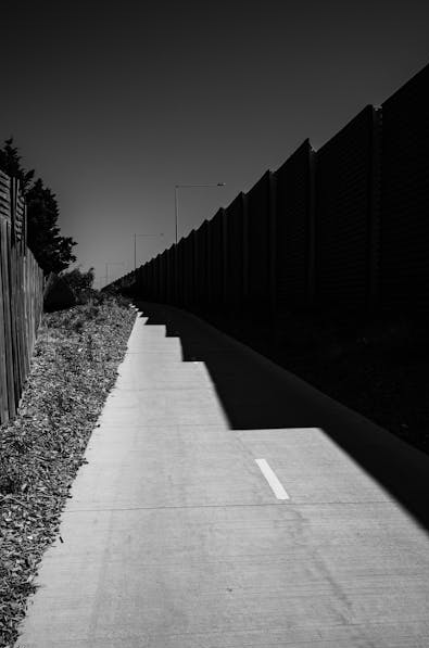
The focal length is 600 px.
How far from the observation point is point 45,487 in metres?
5.98

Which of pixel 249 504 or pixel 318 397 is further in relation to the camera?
pixel 318 397

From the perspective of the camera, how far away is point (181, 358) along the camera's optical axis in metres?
15.5

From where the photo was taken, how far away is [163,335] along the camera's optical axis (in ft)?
68.1

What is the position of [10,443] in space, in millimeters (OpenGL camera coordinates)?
(-2331, -1367, -6812)

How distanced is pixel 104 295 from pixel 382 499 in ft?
75.7

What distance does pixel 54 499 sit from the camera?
576cm

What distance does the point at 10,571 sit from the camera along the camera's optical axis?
4312 millimetres

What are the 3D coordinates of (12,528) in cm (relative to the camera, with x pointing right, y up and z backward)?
(-171, -173, -501)

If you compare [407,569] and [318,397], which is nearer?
[407,569]

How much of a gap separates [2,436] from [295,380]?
6.64 m

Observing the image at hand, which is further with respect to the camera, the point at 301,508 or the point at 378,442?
the point at 378,442

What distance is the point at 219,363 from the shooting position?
14.7m

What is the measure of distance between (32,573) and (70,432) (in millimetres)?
3696

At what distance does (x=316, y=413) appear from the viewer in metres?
9.48

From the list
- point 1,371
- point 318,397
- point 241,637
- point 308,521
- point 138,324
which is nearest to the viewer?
point 241,637

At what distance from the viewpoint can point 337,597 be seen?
4.03 m

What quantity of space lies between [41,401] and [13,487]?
3.46 metres

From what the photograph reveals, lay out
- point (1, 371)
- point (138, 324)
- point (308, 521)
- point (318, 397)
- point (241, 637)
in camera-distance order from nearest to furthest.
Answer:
point (241, 637) < point (308, 521) < point (1, 371) < point (318, 397) < point (138, 324)

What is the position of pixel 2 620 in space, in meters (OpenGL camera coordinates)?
(-1.34, -1.88, -3.71)

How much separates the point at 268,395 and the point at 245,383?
4.02 ft

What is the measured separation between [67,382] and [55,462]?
399cm

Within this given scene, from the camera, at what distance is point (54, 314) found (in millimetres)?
18951
